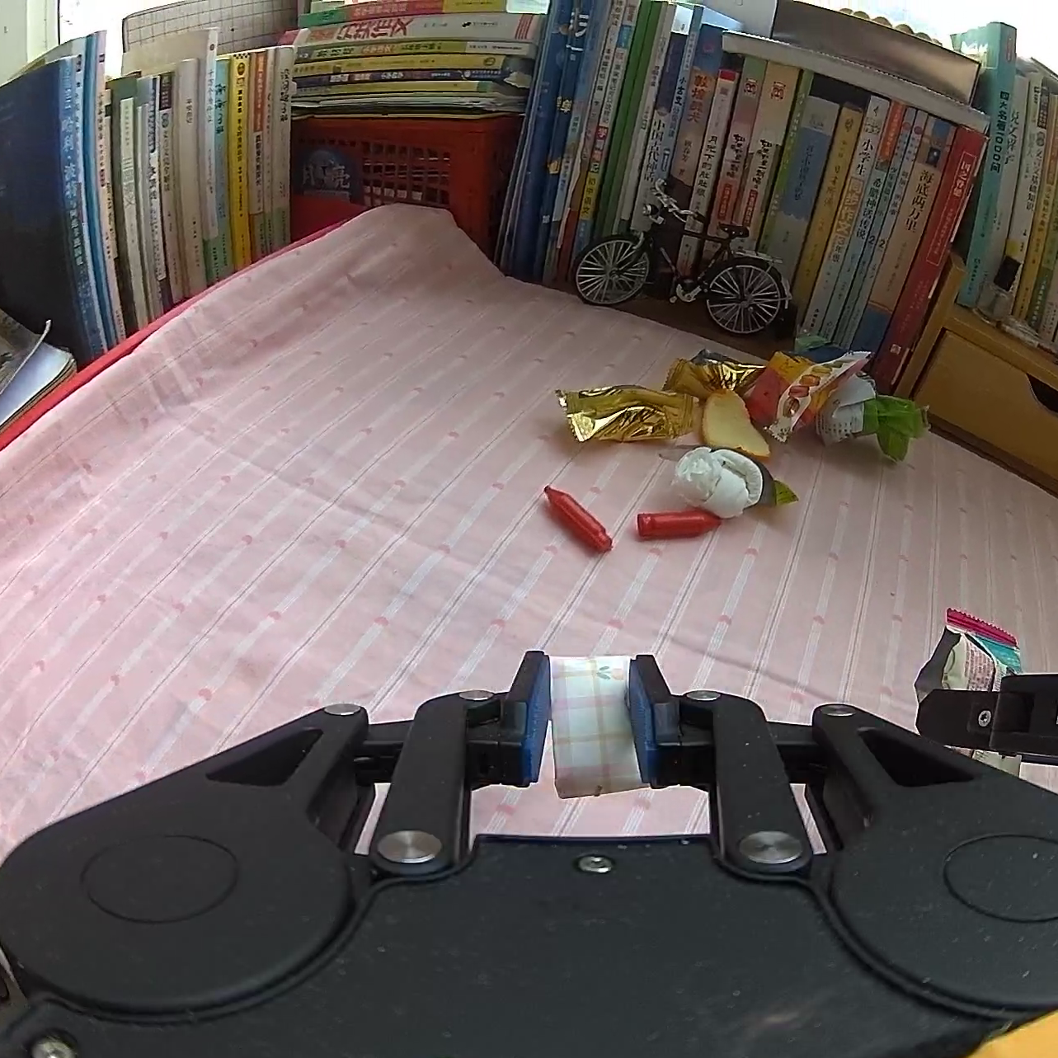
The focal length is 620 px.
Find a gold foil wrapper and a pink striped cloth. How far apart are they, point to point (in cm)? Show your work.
Gold foil wrapper: pixel (623, 415), depth: about 34.5 cm
Pink striped cloth: pixel (289, 508), depth: about 28.9 cm
Gap across the image: about 18.0 cm
Depth gap = 34.5 - 28.9 = 5.6 cm
Distance = sqrt(gap across the image^2 + depth gap^2) = sqrt(18.0^2 + 5.6^2) = 18.9 cm
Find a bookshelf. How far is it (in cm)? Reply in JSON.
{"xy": [994, 392], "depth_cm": 40.3}
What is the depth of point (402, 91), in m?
0.407
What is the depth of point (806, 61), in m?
0.332
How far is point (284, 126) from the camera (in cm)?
42.2
